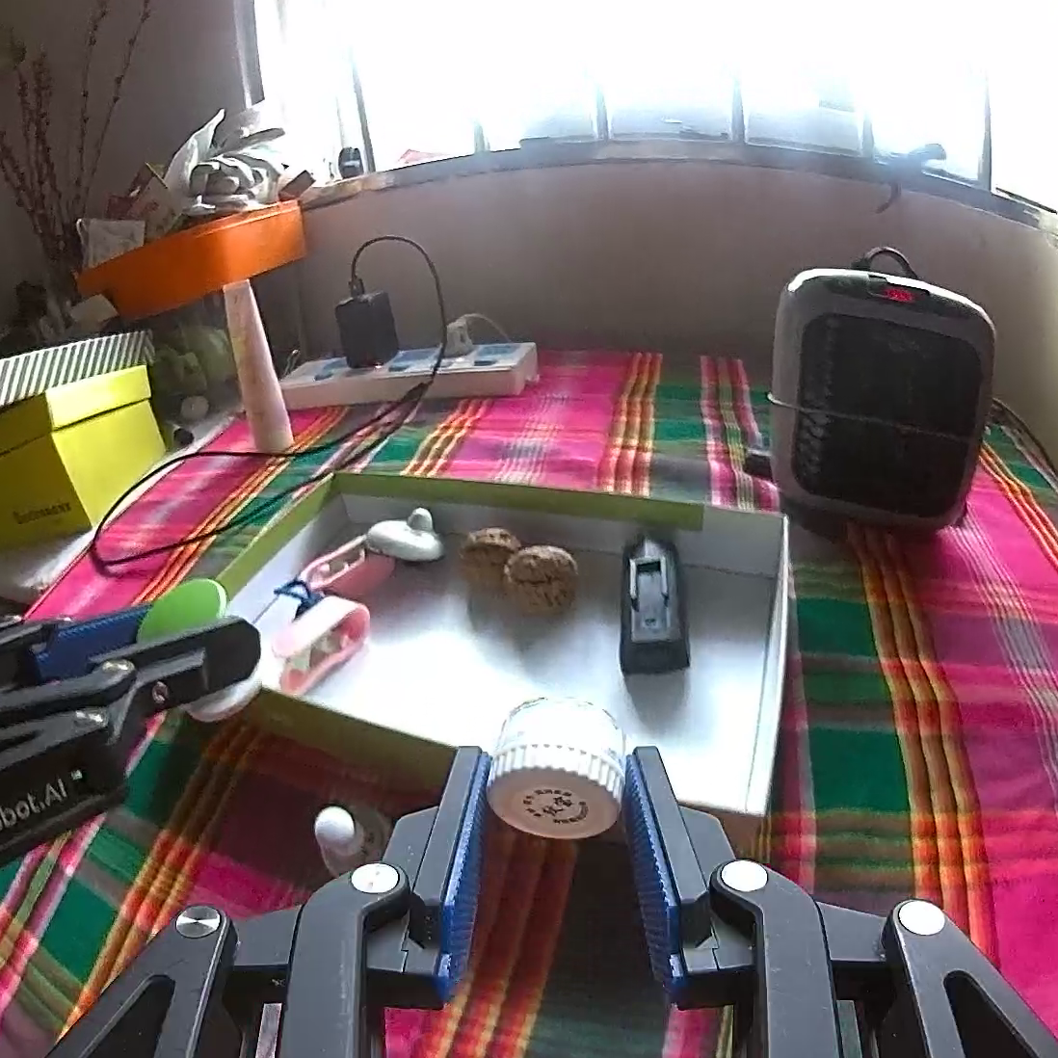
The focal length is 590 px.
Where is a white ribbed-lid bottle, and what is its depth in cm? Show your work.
Location: (556, 780)
Edges: (492, 761), (624, 775)
Span in pixels = sqrt((624 - 492)**2 + (775 - 761)**2) = 133 px
Actual span ~ 2.5 cm
Distance = focal length * actual span / span in pixels = 590 * 2.5 / 133 = 11.1 cm
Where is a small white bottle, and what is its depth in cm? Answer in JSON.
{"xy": [339, 833], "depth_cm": 15.6}
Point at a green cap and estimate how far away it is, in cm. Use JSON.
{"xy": [185, 610], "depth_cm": 14.9}
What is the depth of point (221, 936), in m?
0.061
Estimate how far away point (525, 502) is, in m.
0.281
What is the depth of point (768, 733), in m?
0.168
